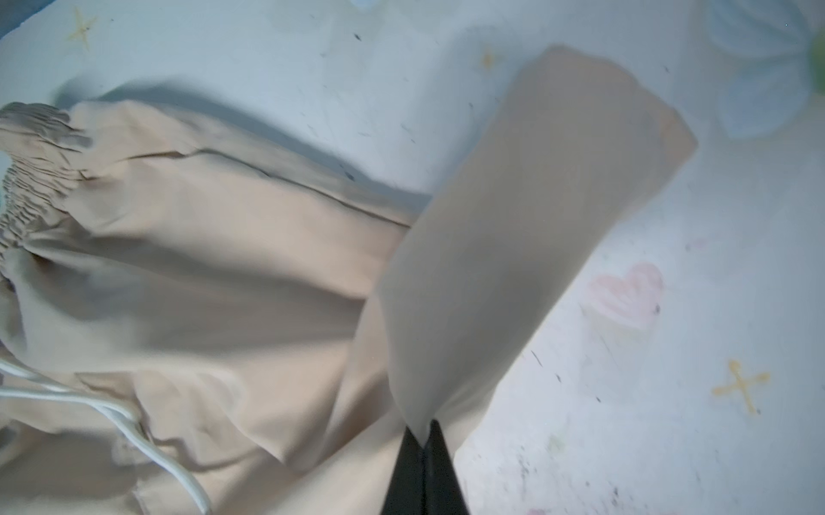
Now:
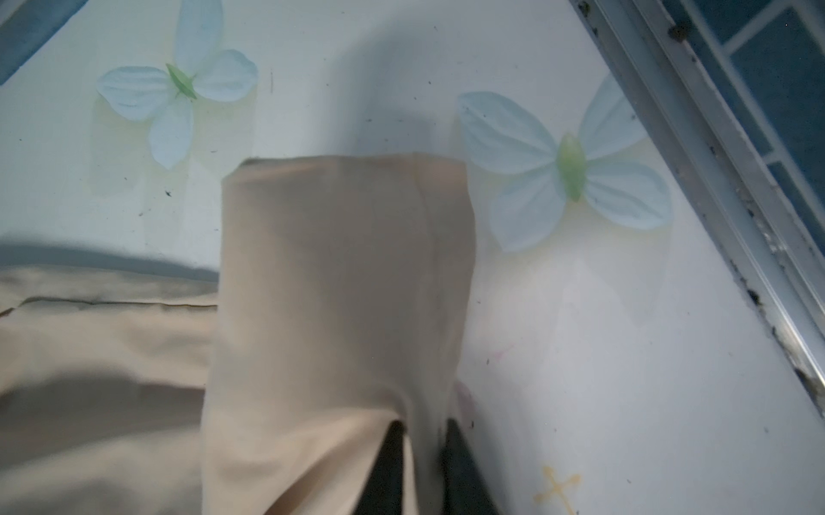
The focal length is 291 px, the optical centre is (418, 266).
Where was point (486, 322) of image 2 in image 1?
[693, 207]
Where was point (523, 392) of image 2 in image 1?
[721, 283]
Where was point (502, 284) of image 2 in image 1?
[719, 171]
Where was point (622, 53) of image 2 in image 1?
out of view
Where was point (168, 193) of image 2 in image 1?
[357, 37]
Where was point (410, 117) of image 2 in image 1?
out of view
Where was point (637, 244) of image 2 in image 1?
out of view
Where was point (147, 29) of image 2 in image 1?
out of view
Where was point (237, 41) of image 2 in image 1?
out of view
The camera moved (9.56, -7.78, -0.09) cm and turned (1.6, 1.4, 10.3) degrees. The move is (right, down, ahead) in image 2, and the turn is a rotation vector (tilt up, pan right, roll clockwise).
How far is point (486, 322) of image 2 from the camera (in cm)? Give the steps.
In image 1: (693, 207)
Lens distortion: small
Corrected for the turn = (693, 207) rotated by (-1.6, -1.4, -10.3) degrees = (664, 170)
Shift in x = 664 - 486 = 178 px
Pixels from centre = 664 - 418 = 246 px
Depth = (focal length * move right - pixels from centre * move ahead) / shift = (291 * 9.56 - 246 * (-0.09)) / 178 = (2781.96 - (-22.14)) / 178 = 2804.1 / 178 = 15.8 cm
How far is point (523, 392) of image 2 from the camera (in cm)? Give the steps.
In image 1: (721, 283)
Lens distortion: small, but non-square pixels can throw off triangulation
Depth: about 15.3 cm
